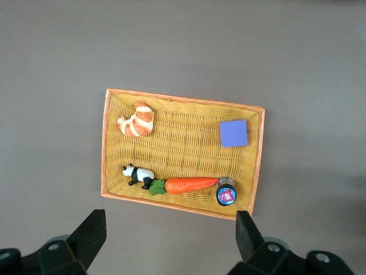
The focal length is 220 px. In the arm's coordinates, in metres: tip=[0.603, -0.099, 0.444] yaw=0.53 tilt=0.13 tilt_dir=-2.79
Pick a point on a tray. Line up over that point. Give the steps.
Tray: at (183, 142)
Where the gripper would land: (201, 151)
Error right in the image: about -0.049 m
Error up in the image: about 0.025 m
Image right, in the arm's axes = (cos(yaw), sin(yaw)) = (cos(0.53), sin(0.53)) = (0.863, 0.506)
Image up, in the arm's axes = (-sin(yaw), cos(yaw)) = (-0.506, 0.863)
Move = error right * image right + error up * image up = -0.049 * (0.863, 0.506) + 0.025 * (-0.506, 0.863) = (-0.055, -0.003) m
New position = tip + move = (0.603, -0.099) + (-0.055, -0.003) = (0.548, -0.102) m
Length of the move = sqrt((-0.055)^2 + (-0.003)^2) = 0.055 m
Lined up to begin with (within 0.02 m)? 0.055 >= 0.02, so no
